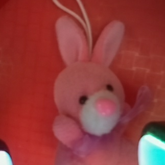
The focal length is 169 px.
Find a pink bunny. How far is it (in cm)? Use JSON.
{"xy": [93, 117], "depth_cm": 6.5}
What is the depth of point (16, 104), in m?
0.10
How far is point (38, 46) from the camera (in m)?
0.10
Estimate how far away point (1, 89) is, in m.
0.10
